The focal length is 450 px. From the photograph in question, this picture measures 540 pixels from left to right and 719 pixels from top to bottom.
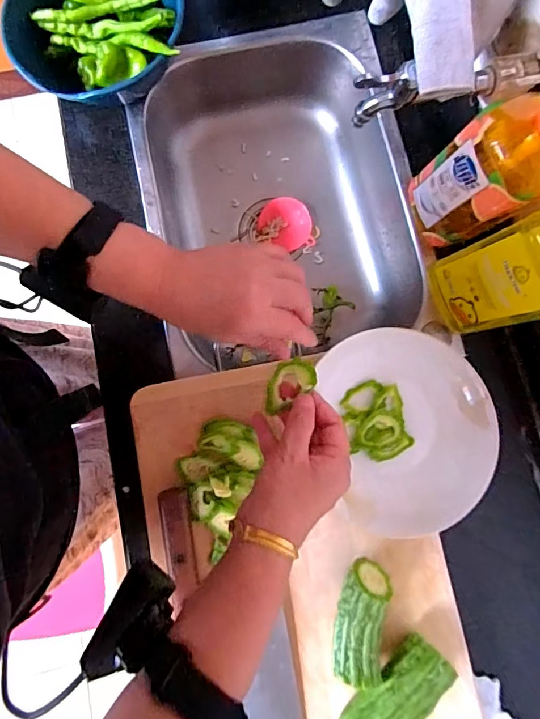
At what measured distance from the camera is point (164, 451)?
503 mm

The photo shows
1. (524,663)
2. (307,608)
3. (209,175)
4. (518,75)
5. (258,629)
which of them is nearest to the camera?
(258,629)

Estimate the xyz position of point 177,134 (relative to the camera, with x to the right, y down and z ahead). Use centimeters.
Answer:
(-14.4, -35.4, 64.3)

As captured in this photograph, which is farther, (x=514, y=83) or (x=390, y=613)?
(x=390, y=613)

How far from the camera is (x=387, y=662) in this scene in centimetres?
51.2

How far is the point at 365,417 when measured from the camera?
50.1 centimetres

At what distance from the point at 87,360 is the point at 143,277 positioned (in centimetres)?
45.2

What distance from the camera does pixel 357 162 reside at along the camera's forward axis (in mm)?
680

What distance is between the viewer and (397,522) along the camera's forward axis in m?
0.479

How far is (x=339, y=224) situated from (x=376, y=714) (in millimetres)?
582

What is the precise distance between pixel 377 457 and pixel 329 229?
14.36 inches

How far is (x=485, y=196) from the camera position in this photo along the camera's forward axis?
41.8 cm

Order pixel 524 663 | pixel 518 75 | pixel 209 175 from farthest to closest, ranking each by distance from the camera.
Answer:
pixel 209 175, pixel 524 663, pixel 518 75

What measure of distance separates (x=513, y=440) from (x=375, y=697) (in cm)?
31.0

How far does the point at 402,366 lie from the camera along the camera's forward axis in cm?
49.7

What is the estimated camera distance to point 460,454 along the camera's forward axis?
0.488 m

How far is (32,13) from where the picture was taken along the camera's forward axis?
1.521 feet

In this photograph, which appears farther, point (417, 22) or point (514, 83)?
point (514, 83)

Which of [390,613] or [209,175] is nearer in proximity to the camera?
[390,613]

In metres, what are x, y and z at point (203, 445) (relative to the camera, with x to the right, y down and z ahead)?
(-0.073, 0.085, 0.504)

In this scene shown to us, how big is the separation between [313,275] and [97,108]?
391 mm

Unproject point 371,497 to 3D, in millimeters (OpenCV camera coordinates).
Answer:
(100, 130, 489)

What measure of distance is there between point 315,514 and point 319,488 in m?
0.019
